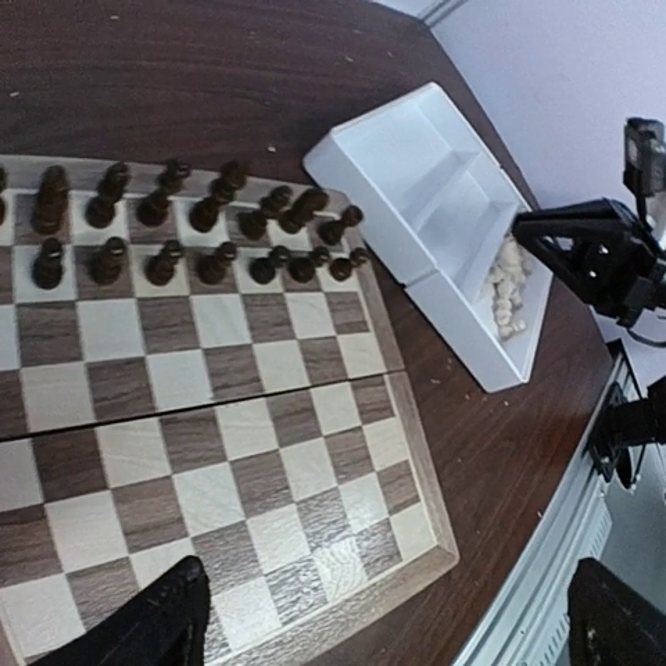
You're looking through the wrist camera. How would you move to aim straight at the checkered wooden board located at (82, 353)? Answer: Left 13.9 cm, up 1.0 cm
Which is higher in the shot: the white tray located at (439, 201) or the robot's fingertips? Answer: The white tray located at (439, 201)
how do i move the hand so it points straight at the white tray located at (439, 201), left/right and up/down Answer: Right 4.9 cm, up 3.1 cm
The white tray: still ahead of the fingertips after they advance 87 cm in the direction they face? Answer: No
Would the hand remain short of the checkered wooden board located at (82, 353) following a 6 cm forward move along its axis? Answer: Yes
